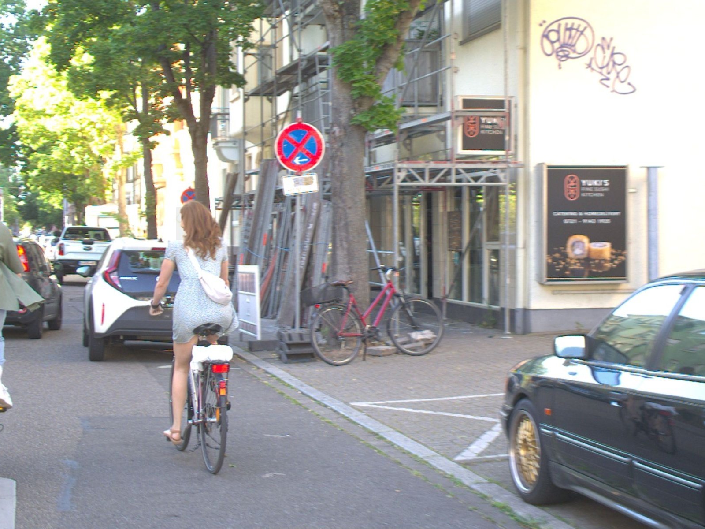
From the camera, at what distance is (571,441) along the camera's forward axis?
8.05m

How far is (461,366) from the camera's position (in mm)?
17052

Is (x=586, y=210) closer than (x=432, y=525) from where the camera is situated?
No

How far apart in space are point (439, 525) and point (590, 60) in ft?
43.2

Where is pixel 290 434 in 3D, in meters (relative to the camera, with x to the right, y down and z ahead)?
(-0.49, 1.33, 11.92)

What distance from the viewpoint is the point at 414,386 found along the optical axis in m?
15.4

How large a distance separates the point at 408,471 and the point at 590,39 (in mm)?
11461

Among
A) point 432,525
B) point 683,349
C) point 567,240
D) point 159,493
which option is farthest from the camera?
point 567,240

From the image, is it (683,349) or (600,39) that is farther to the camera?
(600,39)

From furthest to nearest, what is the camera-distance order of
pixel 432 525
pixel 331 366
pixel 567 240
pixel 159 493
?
pixel 567 240 > pixel 331 366 > pixel 159 493 > pixel 432 525

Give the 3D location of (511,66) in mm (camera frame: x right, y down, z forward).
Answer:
(2278, -2814, 21655)

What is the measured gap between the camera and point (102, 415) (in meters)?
12.8

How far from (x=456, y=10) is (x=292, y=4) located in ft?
48.5

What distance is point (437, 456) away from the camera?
35.4 ft

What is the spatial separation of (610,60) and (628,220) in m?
2.19

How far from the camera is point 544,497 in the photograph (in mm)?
8547

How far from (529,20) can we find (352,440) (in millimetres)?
10232

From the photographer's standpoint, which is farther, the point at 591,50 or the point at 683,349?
the point at 591,50

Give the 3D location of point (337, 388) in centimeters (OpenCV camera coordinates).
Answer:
(-15, 126, 1549)

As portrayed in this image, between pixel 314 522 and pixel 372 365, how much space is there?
9359 mm

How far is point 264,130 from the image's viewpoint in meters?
41.2

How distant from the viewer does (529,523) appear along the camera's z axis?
27.2 ft

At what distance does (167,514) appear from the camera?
8551 millimetres
